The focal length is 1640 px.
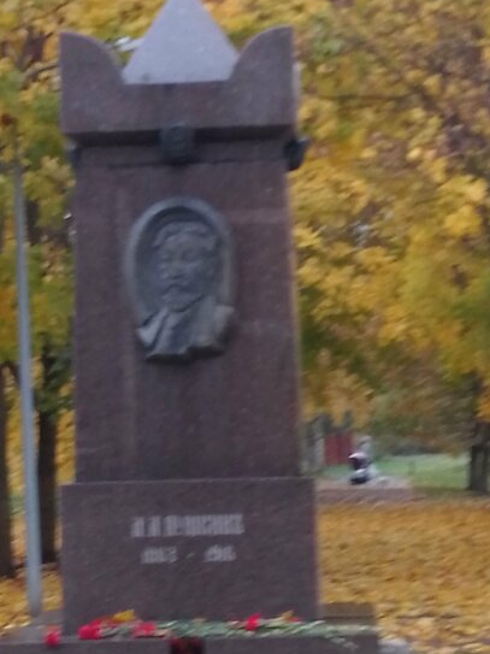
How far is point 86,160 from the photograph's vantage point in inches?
366

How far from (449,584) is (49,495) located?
587 cm

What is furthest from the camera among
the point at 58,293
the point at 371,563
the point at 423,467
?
the point at 423,467

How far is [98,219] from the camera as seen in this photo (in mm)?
9262

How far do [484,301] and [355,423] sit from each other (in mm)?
29720

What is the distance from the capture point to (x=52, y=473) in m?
19.8

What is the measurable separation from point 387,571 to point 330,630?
976 cm

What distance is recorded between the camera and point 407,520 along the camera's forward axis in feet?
97.0

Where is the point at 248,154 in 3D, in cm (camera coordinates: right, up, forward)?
(2, 97, 927)

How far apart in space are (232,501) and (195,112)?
219 centimetres

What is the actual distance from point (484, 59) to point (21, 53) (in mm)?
4267

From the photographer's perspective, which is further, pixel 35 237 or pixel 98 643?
pixel 35 237

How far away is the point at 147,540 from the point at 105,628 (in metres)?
0.56

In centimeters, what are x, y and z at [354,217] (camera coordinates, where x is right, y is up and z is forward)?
(141, 141, 2116)

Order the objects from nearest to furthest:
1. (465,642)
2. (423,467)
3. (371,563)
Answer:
(465,642) → (371,563) → (423,467)

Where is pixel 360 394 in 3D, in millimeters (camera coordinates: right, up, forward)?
(2259, -1317, 32122)

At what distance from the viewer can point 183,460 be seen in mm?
9055

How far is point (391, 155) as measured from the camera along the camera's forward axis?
16218 mm

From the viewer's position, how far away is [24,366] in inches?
504

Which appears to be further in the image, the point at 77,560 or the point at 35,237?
the point at 35,237

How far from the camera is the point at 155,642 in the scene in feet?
26.8

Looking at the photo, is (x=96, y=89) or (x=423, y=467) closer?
(x=96, y=89)

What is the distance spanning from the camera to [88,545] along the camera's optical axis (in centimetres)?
880
